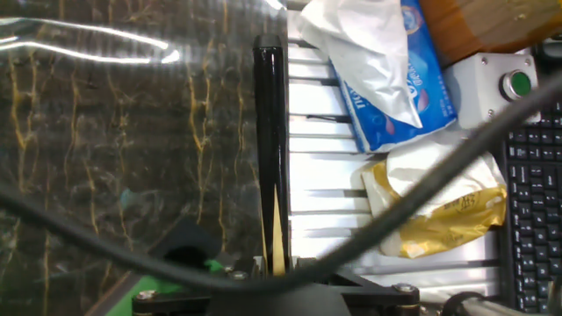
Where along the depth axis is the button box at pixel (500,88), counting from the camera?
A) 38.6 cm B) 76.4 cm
A) 38.6 cm
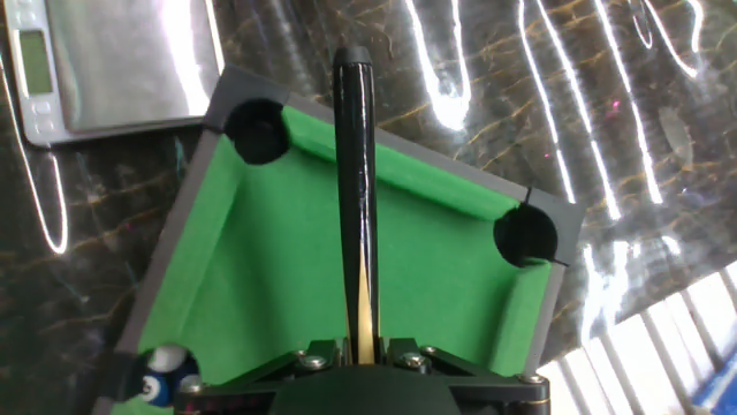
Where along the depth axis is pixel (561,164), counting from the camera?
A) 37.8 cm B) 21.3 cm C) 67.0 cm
A) 37.8 cm
